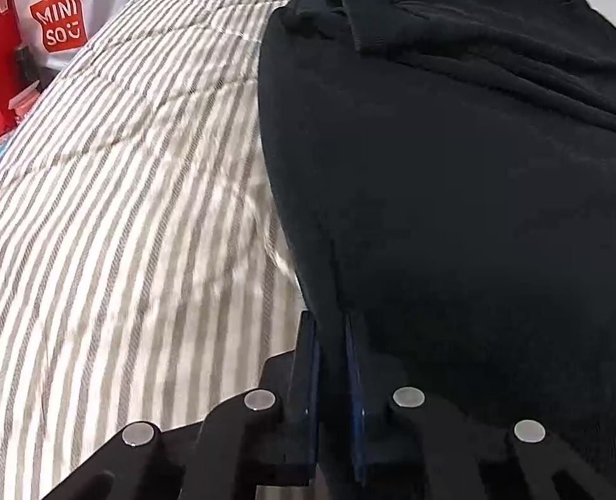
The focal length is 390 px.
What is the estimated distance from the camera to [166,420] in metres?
0.12

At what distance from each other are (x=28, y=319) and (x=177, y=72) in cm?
18.5

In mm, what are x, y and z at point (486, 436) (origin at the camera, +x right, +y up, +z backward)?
(35, -38, -67)

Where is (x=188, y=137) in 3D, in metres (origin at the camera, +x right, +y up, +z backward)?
(-0.065, 0.059, -0.198)

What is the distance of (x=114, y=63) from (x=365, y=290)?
245 mm

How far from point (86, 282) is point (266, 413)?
109 mm

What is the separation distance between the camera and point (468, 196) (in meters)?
0.17

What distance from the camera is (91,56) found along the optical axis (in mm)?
250

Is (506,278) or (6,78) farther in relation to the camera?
(6,78)

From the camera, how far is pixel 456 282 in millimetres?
143

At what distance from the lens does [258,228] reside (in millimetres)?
169

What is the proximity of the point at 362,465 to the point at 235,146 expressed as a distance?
168mm

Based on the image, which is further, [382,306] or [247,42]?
[247,42]

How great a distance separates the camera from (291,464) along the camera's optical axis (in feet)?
0.22

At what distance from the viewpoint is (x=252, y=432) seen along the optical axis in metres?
0.07

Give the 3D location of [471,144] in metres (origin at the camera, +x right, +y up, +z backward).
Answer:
(0.085, 0.054, -0.188)

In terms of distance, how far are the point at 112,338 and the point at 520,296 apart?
0.16m

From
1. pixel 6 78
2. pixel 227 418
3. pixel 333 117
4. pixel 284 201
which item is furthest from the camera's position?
pixel 6 78

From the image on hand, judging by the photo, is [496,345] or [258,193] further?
[258,193]

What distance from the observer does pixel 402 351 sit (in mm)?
129

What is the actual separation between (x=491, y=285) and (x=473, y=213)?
0.04 meters

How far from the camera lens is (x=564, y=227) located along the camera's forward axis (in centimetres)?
16.1

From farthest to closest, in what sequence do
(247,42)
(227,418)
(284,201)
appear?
(247,42), (284,201), (227,418)
